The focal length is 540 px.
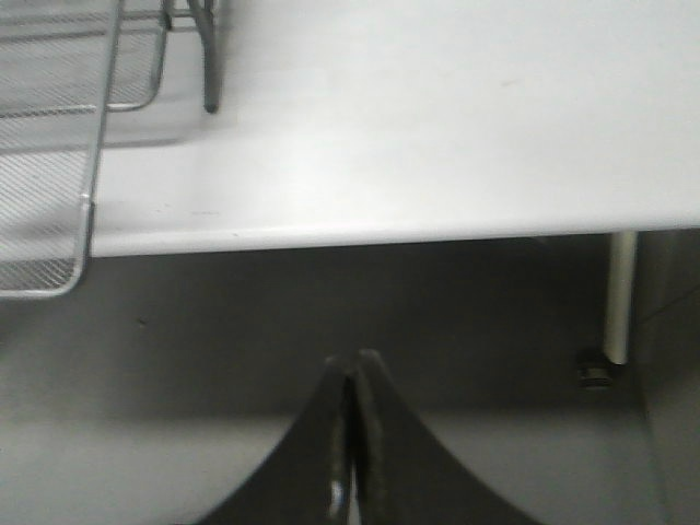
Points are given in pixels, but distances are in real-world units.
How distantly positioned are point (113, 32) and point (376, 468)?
354 millimetres

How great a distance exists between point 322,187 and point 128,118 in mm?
180

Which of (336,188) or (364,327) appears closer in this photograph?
(336,188)

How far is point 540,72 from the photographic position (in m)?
0.44

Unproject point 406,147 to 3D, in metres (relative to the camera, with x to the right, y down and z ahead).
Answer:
(0.047, -0.081, 0.424)

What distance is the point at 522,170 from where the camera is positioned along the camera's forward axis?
407 mm

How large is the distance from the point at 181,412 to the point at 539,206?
101.7 centimetres

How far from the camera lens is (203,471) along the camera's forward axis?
1136mm

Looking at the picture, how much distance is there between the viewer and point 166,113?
456mm

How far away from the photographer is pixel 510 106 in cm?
42.9

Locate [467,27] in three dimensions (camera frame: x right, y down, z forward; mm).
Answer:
(103, -189, 463)

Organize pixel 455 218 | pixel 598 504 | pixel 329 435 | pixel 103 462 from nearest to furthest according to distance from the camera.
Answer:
pixel 329 435
pixel 455 218
pixel 598 504
pixel 103 462

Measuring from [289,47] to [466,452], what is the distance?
88.8 cm

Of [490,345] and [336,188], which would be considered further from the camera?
[490,345]

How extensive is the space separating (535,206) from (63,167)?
0.37m

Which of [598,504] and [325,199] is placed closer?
[325,199]

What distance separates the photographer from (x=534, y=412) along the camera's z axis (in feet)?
3.58

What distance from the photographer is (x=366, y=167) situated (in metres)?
0.42

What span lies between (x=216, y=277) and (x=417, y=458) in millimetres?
1252

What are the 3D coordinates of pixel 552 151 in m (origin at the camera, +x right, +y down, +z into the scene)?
(0.156, -0.075, 0.410)

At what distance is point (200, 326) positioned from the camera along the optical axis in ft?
4.10

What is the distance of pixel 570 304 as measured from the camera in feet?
3.82

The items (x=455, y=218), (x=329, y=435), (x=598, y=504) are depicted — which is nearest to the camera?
(x=329, y=435)
